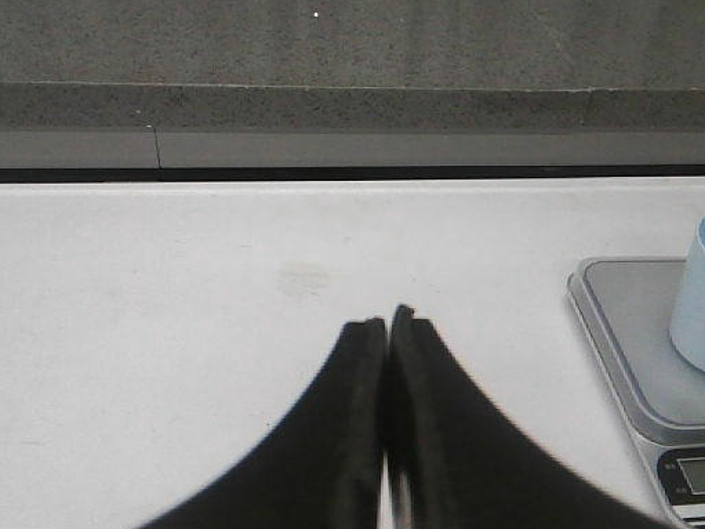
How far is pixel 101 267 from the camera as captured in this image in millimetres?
515

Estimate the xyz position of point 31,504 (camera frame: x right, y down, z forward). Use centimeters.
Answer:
(-16.8, 12.5, 37.8)

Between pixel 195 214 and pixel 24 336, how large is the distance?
159 millimetres

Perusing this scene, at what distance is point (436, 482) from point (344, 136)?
0.534 metres

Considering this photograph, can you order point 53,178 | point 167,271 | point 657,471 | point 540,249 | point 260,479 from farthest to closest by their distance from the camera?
point 53,178
point 540,249
point 167,271
point 657,471
point 260,479

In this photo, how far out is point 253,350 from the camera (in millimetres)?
461

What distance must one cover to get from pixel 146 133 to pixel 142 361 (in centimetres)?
21.7

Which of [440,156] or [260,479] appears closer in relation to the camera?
[260,479]

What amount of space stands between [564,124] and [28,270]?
17.61 inches

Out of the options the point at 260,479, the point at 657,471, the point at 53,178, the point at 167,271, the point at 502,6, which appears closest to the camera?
the point at 260,479

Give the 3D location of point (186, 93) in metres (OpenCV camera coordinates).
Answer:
(-0.132, -0.137, 0.540)

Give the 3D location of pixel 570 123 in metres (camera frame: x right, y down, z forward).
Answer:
(0.193, -0.124, 0.584)

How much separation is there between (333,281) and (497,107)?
0.209 meters

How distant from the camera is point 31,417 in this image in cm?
41.7

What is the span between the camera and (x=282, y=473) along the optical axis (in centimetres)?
7.4

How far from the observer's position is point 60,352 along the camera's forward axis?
454mm

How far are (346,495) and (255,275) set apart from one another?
45.2 cm

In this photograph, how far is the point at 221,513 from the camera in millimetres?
66

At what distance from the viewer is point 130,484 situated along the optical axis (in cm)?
38.8

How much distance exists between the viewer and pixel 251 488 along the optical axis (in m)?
0.071

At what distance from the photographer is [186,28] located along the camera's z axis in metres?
0.619

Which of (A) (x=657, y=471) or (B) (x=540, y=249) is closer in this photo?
(A) (x=657, y=471)

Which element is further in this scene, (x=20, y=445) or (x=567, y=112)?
(x=567, y=112)
